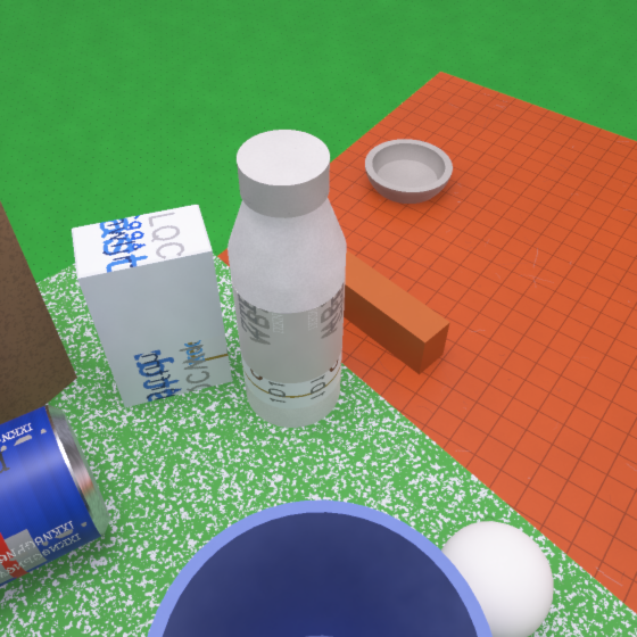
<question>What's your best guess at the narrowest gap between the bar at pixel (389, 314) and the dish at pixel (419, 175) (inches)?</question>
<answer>2.5 inches</answer>
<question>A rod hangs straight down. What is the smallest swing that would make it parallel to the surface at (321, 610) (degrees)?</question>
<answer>5 degrees</answer>
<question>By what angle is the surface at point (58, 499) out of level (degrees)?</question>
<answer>50 degrees</answer>
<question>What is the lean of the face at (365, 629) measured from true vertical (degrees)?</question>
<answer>5 degrees</answer>
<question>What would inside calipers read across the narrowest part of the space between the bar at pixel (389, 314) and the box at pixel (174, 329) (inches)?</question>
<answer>2.1 inches</answer>
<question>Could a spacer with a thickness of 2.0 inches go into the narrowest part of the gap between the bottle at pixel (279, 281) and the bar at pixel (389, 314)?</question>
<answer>no</answer>
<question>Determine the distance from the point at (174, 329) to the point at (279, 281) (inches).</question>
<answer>2.6 inches</answer>
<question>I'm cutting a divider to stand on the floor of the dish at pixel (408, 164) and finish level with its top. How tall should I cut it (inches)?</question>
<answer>0.4 inches</answer>
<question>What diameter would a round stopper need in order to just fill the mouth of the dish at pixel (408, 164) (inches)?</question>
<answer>1.7 inches</answer>
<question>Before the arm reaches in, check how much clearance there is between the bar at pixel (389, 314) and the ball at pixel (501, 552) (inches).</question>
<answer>3.3 inches</answer>
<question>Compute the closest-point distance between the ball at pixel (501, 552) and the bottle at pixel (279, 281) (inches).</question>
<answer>3.1 inches</answer>
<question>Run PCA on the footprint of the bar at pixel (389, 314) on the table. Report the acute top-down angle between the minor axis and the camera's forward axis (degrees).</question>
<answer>46 degrees</answer>
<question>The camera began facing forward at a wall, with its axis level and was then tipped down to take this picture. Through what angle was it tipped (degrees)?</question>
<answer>49 degrees</answer>
